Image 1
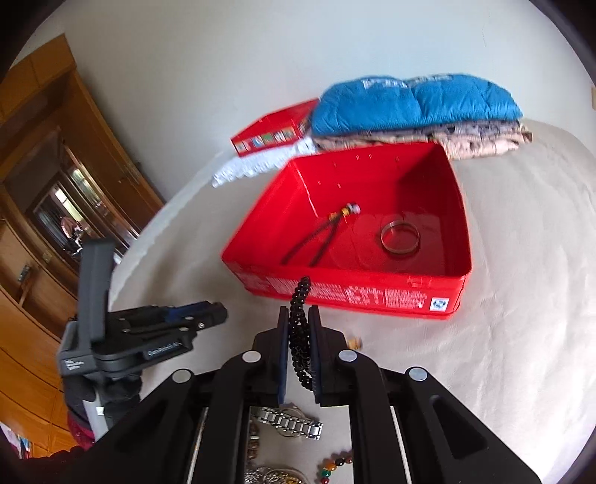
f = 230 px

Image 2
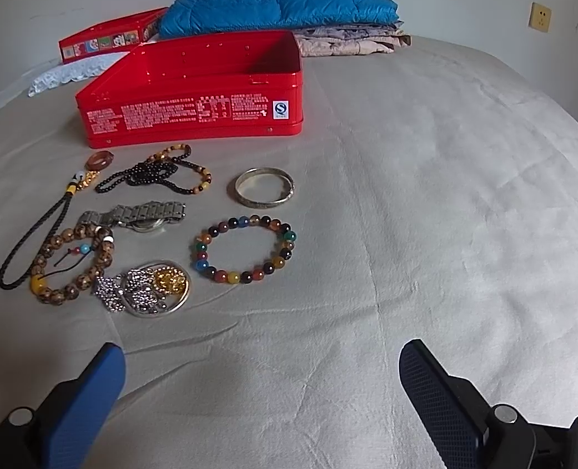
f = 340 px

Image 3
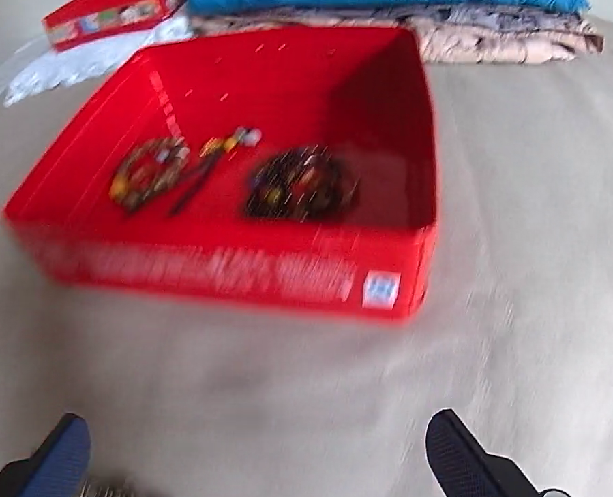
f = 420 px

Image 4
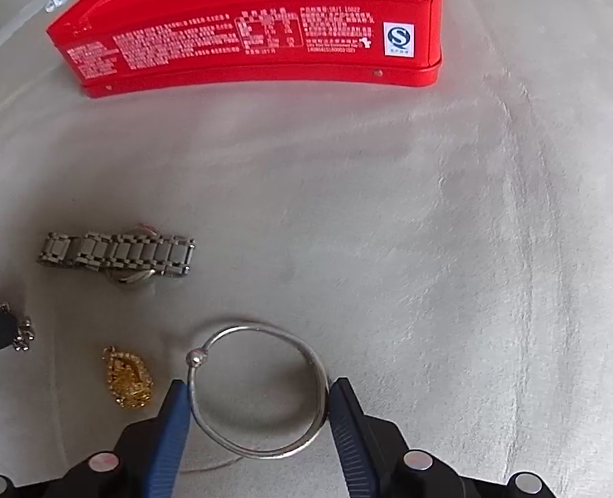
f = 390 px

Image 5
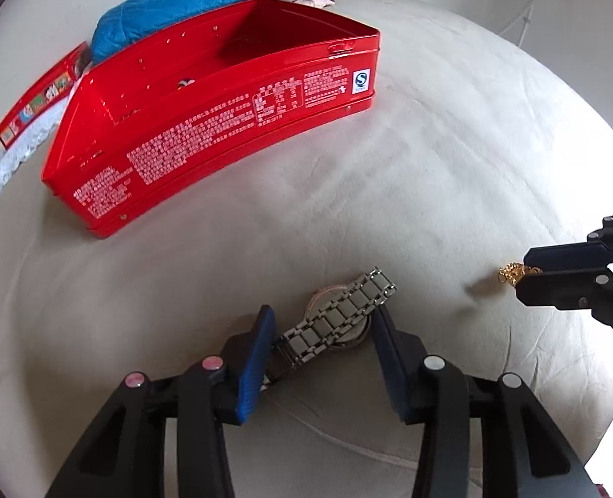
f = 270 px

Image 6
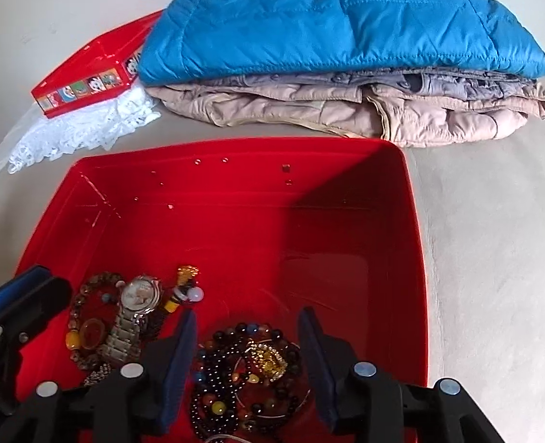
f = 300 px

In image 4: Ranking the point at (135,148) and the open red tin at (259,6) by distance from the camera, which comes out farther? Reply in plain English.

The point at (135,148), by depth.

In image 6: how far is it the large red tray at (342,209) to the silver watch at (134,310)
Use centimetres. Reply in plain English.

Looks like 16.2 cm.

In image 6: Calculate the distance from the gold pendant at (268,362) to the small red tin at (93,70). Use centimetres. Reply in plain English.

Roughly 43.1 cm.

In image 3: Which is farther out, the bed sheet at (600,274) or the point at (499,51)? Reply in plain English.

It's the point at (499,51).

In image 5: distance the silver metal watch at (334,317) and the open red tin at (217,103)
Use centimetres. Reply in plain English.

About 13.1 cm apart.

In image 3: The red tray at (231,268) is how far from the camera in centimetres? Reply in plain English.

It's 19.9 cm away.

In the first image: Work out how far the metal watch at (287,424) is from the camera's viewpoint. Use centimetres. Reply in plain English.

It's roughly 15.9 cm from the lens.

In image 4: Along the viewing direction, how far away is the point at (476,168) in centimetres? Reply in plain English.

Roughly 16.1 cm from the viewpoint.

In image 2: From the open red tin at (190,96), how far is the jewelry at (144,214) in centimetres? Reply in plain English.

About 13.6 cm apart.

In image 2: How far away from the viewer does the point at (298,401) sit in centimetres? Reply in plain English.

Somewhere near 15.8 cm.

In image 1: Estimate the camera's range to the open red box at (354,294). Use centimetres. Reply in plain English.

Roughly 19.3 cm.

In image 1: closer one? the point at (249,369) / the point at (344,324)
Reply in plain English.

The point at (249,369), I think.

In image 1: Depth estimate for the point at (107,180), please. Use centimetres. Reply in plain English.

The depth is 128.0 cm.

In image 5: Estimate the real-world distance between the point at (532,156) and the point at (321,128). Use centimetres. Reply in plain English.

Around 19.5 cm.

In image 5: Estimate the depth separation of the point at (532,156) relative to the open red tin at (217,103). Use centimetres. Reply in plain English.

About 4.0 cm further away.

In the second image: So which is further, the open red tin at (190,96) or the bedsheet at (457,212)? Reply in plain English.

The open red tin is the farther one.

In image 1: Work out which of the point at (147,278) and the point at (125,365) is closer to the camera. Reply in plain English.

It's the point at (125,365).

